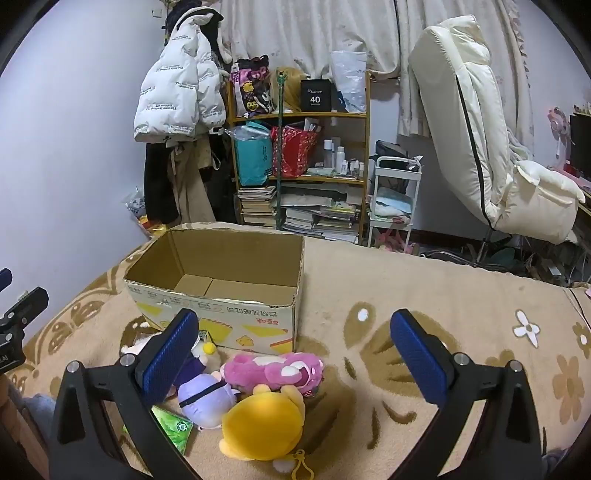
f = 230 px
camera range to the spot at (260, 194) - 116.8 cm
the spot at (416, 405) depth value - 20.3 cm
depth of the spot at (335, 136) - 119.4 cm
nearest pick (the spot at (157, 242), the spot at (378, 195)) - The spot at (157, 242)
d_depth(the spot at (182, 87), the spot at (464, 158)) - 16.4 cm
